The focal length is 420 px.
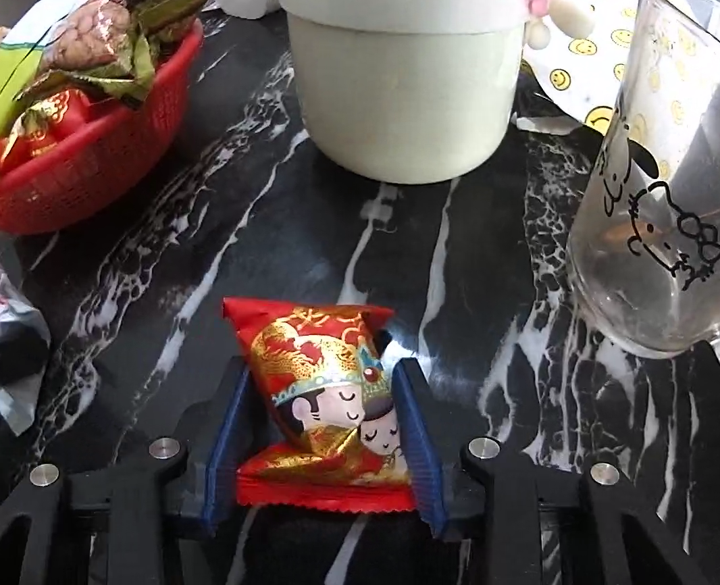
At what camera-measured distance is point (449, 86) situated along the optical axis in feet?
0.409

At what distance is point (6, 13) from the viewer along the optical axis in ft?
1.041

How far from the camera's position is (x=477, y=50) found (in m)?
0.113

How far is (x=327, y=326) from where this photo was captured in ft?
0.354

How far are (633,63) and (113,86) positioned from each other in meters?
0.167

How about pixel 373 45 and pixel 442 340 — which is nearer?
pixel 373 45

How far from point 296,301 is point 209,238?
50 millimetres

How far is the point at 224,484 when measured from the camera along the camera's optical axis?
7.6 centimetres

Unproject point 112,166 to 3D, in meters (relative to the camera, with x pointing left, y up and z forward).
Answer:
(0.103, 0.051, 0.145)

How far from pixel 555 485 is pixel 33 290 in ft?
0.698

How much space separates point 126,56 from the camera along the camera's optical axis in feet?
0.392

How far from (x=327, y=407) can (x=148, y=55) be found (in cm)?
14.4

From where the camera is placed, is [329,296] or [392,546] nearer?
[392,546]

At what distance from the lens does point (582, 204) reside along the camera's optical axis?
135mm

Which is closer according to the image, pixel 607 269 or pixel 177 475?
pixel 177 475

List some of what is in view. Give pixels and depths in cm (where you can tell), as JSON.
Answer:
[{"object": "cream kettle", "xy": [402, 69], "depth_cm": 12.0}, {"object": "glass mug", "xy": [704, 205]}]

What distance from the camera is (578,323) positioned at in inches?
5.49

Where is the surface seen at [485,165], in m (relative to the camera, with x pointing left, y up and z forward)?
(-0.060, 0.059, 0.183)
